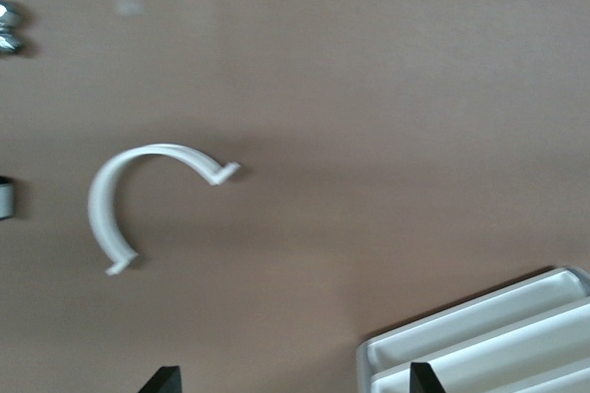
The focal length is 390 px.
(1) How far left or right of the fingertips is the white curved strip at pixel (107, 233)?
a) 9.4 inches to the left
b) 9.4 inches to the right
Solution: a) 9.4 inches to the left
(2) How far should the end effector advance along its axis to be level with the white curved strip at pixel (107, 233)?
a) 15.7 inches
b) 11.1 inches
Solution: b) 11.1 inches
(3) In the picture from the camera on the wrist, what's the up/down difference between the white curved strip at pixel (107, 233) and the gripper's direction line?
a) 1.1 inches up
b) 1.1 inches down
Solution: a) 1.1 inches up
